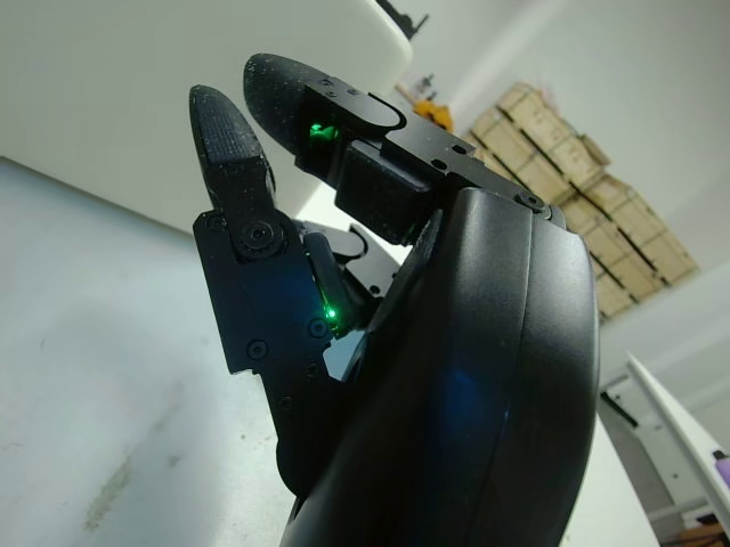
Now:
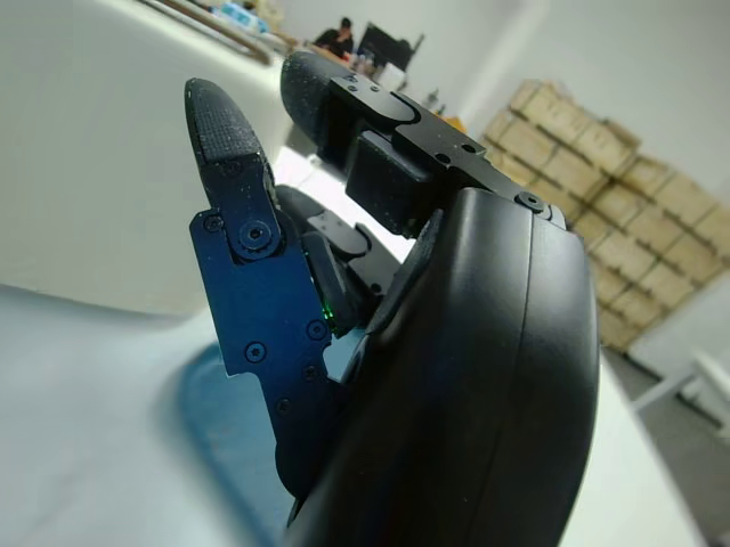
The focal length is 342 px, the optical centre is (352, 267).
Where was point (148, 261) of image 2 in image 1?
hidden
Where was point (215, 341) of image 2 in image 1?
hidden
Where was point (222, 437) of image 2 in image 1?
hidden
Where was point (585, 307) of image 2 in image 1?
on the gripper
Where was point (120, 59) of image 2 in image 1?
out of view
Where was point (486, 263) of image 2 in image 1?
on the gripper
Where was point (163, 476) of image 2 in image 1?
hidden
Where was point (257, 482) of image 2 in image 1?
hidden
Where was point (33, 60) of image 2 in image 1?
out of view
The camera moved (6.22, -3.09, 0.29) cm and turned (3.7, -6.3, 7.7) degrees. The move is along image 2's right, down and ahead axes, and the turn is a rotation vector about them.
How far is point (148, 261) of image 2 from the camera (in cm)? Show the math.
Same point in image 1: hidden, so can't triangulate
Estimated depth ≈ 19.4 cm
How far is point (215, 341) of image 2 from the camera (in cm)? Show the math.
Same point in image 1: hidden, so can't triangulate
Estimated depth ≈ 23.2 cm
